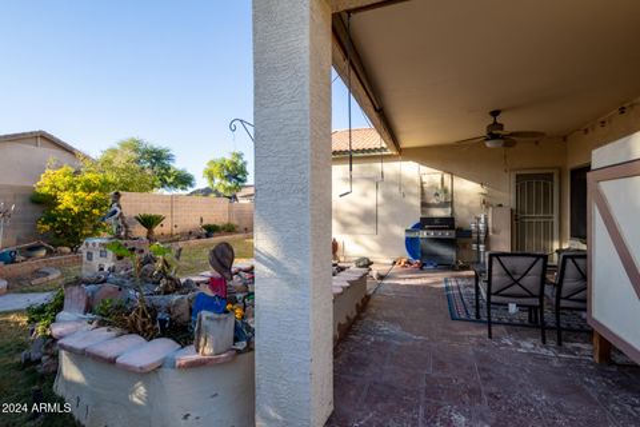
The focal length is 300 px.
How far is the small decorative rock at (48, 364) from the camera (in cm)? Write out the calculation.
Opposite edges: (37, 366), (58, 366)
Physical size ≈ 17.5 cm
Size in the image = 58 − 37 = 21 px
Distance from the camera = focal length × physical size ÷ size in the image = 300 × 17.5 ÷ 21 = 250.0 cm
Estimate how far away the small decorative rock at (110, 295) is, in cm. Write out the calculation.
Opposite edges: (89, 304), (125, 290)
Physical size ≈ 35.4 cm
Size in the image = √((125 − 89)² + (304 − 290)²) = 39 px
Distance from the camera = focal length × physical size ÷ size in the image = 300 × 35.4 ÷ 39 = 272.3 cm
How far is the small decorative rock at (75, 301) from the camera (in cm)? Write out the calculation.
Opposite edges: (75, 285), (75, 313)
Physical size ≈ 25.6 cm
Size in the image = 313 − 285 = 28 px
Distance from the camera = focal length × physical size ÷ size in the image = 300 × 25.6 ÷ 28 = 274.3 cm
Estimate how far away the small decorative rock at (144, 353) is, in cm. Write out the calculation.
Opposite edges: (124, 367), (176, 342)
Physical size ≈ 33.8 cm
Size in the image = √((176 − 124)² + (367 − 342)²) = 58 px
Distance from the camera = focal length × physical size ÷ size in the image = 300 × 33.8 ÷ 58 = 174.8 cm
